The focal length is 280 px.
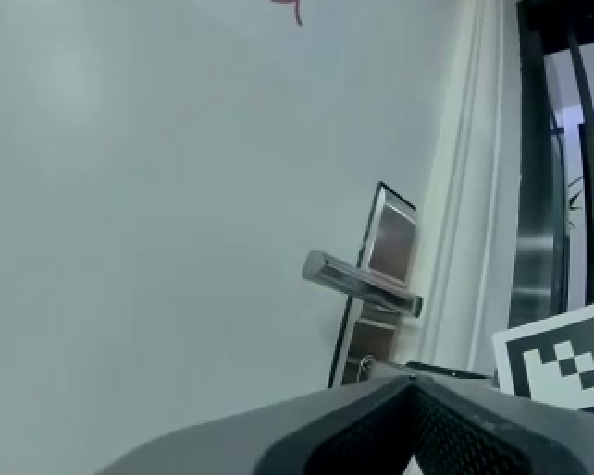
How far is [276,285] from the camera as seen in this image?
0.773 ft

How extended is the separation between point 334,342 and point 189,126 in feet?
0.716

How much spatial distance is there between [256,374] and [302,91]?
0.250 metres

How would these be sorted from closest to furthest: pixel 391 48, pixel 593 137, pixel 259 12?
1. pixel 259 12
2. pixel 391 48
3. pixel 593 137

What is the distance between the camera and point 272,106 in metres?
0.240

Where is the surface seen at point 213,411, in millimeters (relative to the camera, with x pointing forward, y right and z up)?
(201, -70, -129)

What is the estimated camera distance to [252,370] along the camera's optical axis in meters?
0.220

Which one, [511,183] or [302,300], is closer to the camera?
[302,300]

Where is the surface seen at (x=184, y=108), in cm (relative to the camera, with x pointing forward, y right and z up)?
(20.5, -8.7, 9.3)

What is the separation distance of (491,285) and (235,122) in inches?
16.36

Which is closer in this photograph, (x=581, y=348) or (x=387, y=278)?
(x=581, y=348)

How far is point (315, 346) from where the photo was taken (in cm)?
24.8

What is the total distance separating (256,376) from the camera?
0.220 m

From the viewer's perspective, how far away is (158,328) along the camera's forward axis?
19.1cm

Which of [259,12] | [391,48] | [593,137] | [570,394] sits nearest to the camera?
[570,394]

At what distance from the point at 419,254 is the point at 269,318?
194 mm

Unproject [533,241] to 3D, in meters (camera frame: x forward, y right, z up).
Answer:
(0.418, 0.461, -0.004)

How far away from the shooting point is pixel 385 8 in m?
0.321

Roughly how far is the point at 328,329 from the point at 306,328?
0.081 feet

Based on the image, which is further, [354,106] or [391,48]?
[391,48]

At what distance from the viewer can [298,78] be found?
0.253 metres

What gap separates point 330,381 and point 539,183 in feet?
1.943

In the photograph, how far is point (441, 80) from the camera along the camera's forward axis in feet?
1.253
